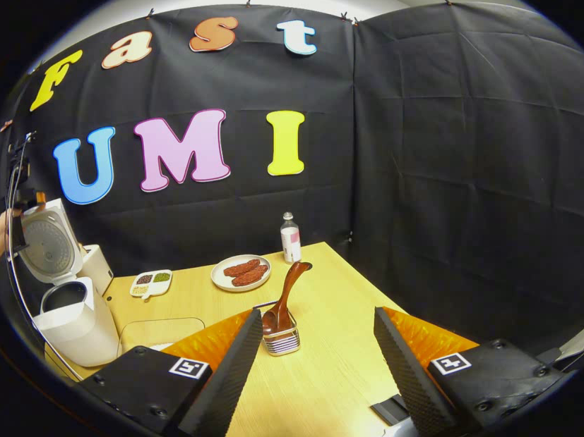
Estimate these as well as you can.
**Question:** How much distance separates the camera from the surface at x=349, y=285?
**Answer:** Looks like 60.0 centimeters.

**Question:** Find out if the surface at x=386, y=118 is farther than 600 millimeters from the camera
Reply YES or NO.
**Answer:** YES.

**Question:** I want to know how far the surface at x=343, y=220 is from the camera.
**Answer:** Around 108.2 centimeters.

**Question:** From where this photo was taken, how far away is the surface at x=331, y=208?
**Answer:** Depth: 103.9 centimeters.

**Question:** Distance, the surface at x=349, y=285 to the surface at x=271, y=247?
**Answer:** About 45.8 centimeters.

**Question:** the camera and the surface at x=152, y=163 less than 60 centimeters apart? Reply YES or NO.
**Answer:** NO.

